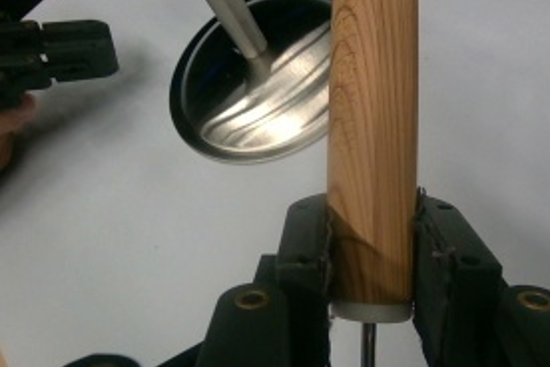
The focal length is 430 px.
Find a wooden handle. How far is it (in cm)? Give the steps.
Position in the image: (371, 156)
Endpoints: (330, 147), (416, 149)
Size in the image = √((416 − 330)² + (149 − 147)²) = 86 px
True size ≈ 2.0 cm
Distance = focal length × true size / size in the image = 430 × 2.0 / 86 = 10.0 cm
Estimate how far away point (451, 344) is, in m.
0.077
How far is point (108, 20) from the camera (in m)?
0.369
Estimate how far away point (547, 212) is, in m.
0.207
